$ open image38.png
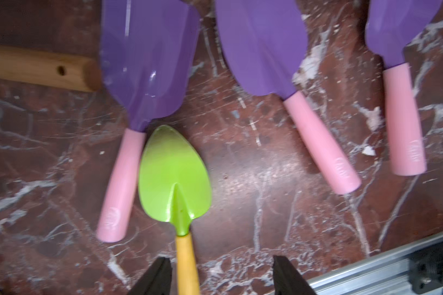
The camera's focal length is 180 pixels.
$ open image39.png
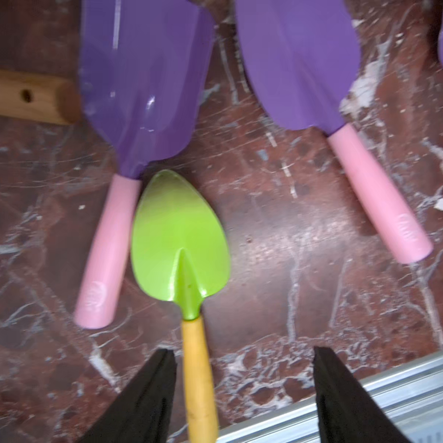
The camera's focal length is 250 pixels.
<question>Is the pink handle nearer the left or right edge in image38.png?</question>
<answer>Right</answer>
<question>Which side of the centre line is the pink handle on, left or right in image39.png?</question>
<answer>Right</answer>
